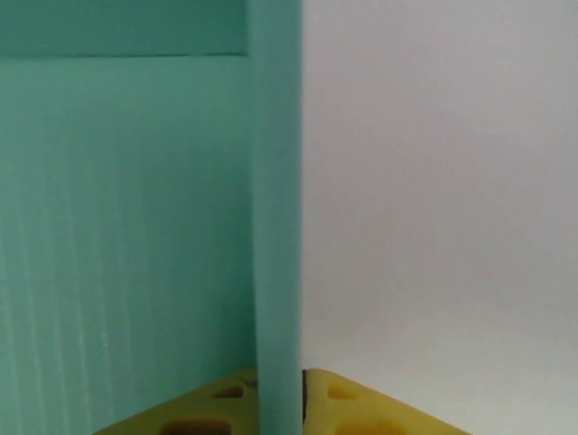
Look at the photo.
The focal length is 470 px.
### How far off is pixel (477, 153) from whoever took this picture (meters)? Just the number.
0.14

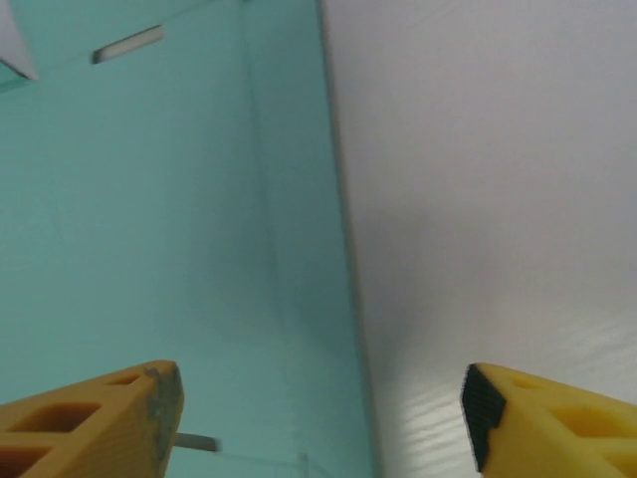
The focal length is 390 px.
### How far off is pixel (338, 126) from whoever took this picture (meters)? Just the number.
0.13

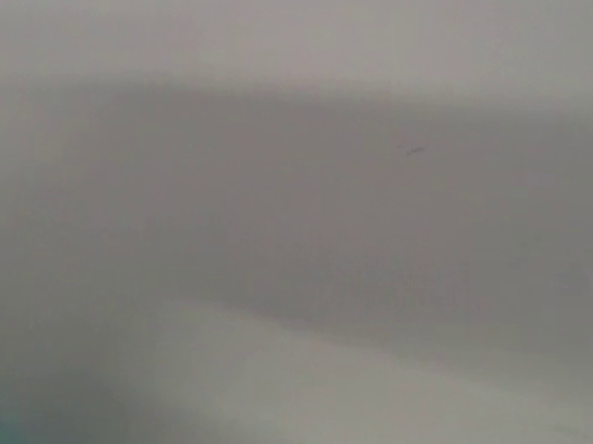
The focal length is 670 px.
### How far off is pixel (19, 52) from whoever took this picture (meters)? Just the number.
0.45

